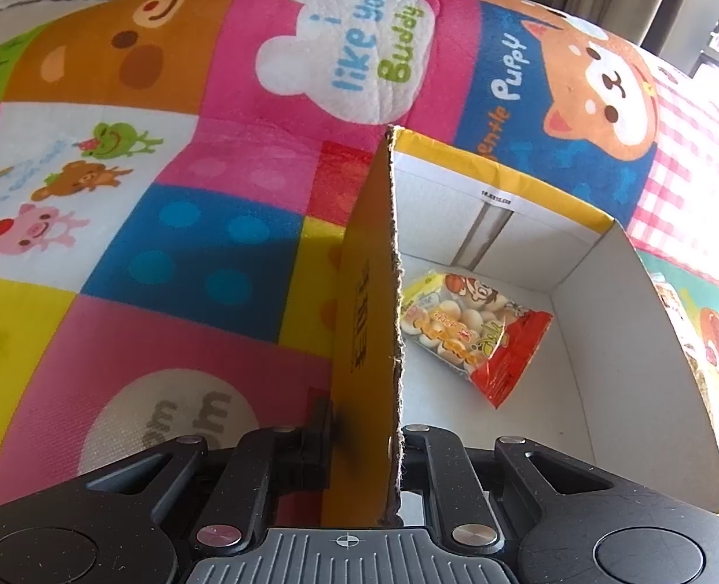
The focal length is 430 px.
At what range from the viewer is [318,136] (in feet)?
1.041

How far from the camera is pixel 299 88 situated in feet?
0.988

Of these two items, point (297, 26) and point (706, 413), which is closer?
point (706, 413)

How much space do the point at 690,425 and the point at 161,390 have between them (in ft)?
0.746

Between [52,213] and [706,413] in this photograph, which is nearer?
[706,413]

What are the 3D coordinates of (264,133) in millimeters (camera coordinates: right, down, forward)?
(-71, -120, 306)

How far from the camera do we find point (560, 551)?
5.3 centimetres

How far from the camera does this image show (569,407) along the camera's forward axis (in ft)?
0.707

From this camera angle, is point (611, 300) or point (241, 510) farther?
point (611, 300)

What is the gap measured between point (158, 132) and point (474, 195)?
236 mm

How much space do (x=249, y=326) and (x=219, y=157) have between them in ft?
0.469

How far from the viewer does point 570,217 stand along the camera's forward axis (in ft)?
0.773

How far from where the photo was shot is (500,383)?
19.8 centimetres

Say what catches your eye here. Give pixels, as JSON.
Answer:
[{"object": "yellow cardboard box", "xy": [365, 329]}]

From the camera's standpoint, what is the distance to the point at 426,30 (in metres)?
0.296

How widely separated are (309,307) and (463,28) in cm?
26.6

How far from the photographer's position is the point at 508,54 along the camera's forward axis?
0.304 meters

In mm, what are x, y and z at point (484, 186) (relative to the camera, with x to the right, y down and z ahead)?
(69, -58, 226)
